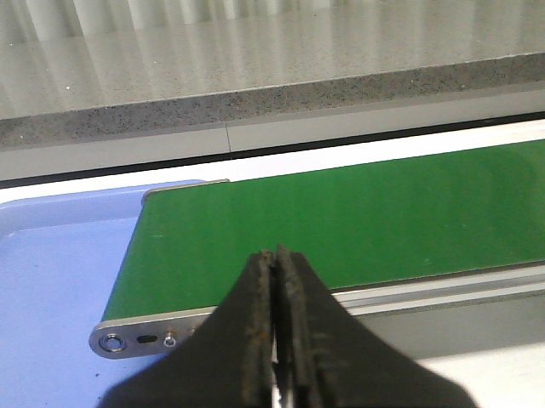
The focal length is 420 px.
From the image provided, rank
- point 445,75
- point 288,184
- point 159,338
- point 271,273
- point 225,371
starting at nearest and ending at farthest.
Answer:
point 225,371, point 271,273, point 159,338, point 288,184, point 445,75

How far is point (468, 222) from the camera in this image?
289 mm

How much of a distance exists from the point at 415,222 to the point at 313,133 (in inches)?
11.35

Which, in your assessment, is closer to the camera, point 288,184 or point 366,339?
point 366,339

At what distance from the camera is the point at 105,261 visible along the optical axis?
396mm

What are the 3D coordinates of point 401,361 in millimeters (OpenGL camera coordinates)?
(20, -28, -67)

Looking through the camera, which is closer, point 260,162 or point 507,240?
point 507,240

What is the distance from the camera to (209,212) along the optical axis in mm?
336

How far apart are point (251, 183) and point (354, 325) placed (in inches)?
11.52

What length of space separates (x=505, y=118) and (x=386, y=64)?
0.184 meters

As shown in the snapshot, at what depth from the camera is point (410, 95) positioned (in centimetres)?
53.7

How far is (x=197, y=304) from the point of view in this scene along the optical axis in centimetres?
24.9

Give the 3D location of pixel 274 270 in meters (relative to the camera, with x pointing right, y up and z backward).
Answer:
(0.000, -0.023, -0.112)

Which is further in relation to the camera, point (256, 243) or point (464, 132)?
point (464, 132)

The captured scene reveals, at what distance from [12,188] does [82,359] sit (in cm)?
34.5

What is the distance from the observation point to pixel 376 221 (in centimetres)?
30.0

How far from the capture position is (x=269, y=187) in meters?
0.357

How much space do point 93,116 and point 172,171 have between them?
0.116 metres

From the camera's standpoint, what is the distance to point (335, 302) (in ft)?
0.289

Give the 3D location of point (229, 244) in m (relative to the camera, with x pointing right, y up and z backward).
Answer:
(-0.031, -0.042, -0.297)

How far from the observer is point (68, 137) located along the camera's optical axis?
0.533 meters

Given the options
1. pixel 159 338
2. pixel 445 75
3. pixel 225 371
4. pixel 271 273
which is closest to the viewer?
pixel 225 371

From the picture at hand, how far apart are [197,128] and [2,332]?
0.307 meters
